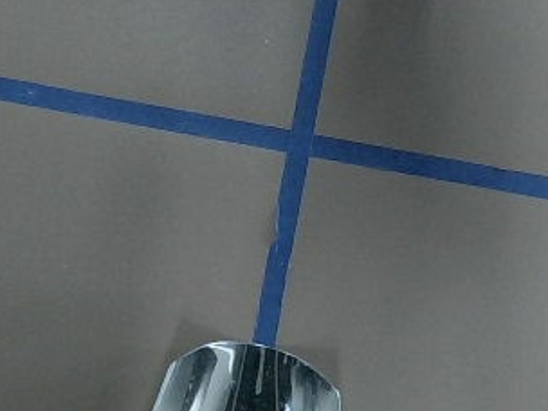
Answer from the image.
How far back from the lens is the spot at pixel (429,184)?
The camera sees the spot at pixel (429,184) at a depth of 36.5 cm.
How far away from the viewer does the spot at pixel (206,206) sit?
The distance between the camera and the spot at pixel (206,206) comes out to 35.7 cm.
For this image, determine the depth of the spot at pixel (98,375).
The estimated depth of the spot at pixel (98,375) from the camera is 34.4 cm.
